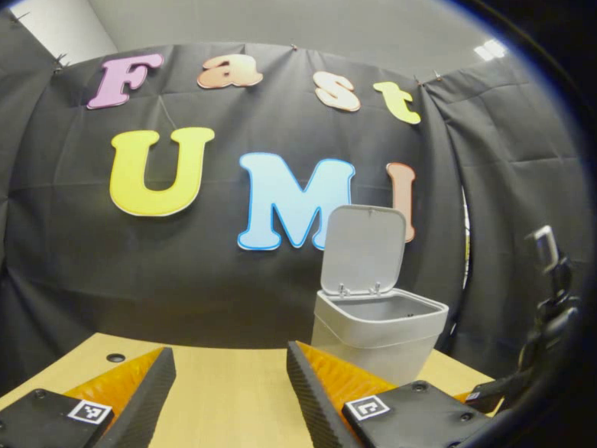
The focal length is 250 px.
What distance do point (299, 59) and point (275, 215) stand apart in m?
0.874

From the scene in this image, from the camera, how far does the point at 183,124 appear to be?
0.703m

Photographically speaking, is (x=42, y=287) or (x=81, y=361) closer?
(x=81, y=361)

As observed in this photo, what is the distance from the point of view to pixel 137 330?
0.561 m

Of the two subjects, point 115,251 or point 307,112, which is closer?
point 115,251

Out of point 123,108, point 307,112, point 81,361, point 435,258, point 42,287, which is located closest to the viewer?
point 81,361

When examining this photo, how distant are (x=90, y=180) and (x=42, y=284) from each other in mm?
452

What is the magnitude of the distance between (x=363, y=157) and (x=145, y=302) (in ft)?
3.108

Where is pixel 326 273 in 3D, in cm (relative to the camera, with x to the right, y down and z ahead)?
(6.3, 11.8, 52.1)

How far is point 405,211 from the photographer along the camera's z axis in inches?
36.61

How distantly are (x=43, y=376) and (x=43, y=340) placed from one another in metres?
0.409

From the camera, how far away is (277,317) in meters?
0.715

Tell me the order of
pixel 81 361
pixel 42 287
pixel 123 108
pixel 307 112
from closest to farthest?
pixel 81 361
pixel 42 287
pixel 123 108
pixel 307 112

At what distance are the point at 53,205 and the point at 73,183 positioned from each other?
0.375 ft

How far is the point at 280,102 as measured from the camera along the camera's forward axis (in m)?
0.835

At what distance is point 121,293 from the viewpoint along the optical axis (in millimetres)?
555

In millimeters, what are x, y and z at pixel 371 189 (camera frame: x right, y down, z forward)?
(278, -143, 889)

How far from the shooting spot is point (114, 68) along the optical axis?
0.630 meters

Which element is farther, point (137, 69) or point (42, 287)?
point (137, 69)

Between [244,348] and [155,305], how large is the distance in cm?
32.2

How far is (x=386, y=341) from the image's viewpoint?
12.95 inches

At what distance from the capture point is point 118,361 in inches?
15.90

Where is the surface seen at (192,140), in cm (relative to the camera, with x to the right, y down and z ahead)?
(-31.9, -31.2, 68.6)
